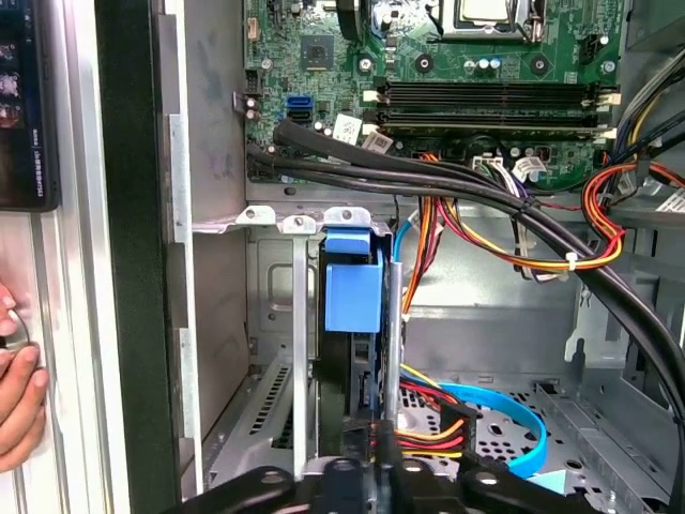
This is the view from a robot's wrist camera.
(1) Depth reading at the spot at pixel (505, 452)?
Options: 42.3 centimetres | 24.3 centimetres
Solution: 24.3 centimetres
(2) Find the depth of the spot at pixel (344, 176).
Options: 22.4 centimetres | 42.1 centimetres | 6.4 centimetres | 12.0 centimetres
Solution: 22.4 centimetres
(3) what depth is the spot at pixel (503, 42) at
Options: 9.0 centimetres | 5.2 centimetres | 15.7 centimetres | 27.2 centimetres
Solution: 27.2 centimetres
(4) How far apart, point to point, are the spot at pixel (344, 176) and the spot at pixel (505, 452)?
Options: 9.4 centimetres | 35.4 centimetres | 18.2 centimetres | 4.8 centimetres
Solution: 18.2 centimetres
(5) Who's farther from the camera here, the spot at pixel (323, 394) or the spot at pixel (605, 179)?
Options: the spot at pixel (605, 179) | the spot at pixel (323, 394)
Solution: the spot at pixel (605, 179)
